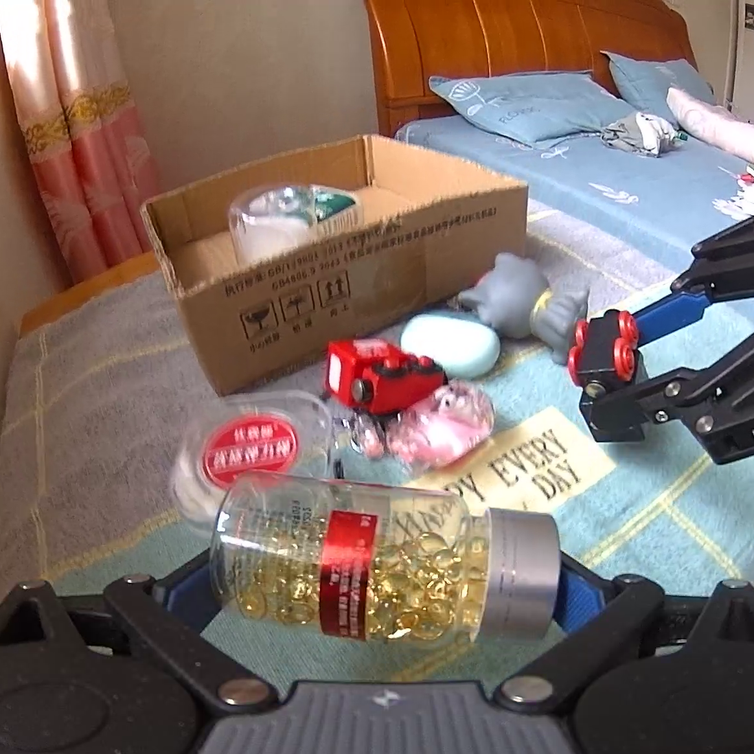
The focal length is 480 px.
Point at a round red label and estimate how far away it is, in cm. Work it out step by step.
Pixel: (252, 442)
Edge pixels: (202, 461), (296, 433)
Span in pixels = √((296 − 202)² + (461 − 433)²) = 98 px
Real span ≈ 4.3 cm
Distance = focal length × real span / span in pixels = 480 × 4.3 / 98 = 21.1 cm
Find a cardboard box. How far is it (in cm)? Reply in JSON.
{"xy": [436, 223], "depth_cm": 28.1}
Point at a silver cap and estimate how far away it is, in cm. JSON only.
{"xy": [522, 539], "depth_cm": 11.6}
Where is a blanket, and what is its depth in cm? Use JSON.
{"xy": [105, 387], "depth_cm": 29.4}
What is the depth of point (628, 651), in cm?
7.1
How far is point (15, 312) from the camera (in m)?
0.410
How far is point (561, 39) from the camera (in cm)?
117.6
